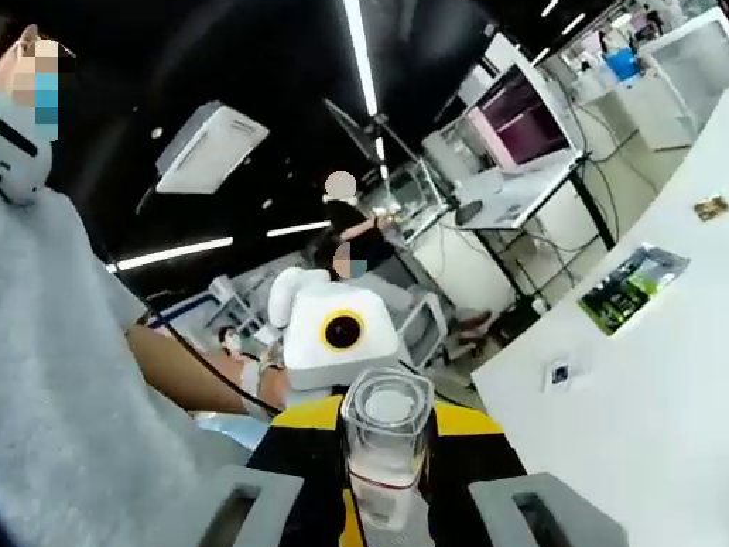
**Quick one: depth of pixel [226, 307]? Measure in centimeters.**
419.6cm

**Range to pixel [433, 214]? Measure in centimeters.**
132.7cm

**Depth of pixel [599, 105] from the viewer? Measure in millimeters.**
2176mm

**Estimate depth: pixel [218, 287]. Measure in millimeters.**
4245mm

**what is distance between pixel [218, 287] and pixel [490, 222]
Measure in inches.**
175.5in

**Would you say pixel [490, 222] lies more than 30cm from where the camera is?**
Yes

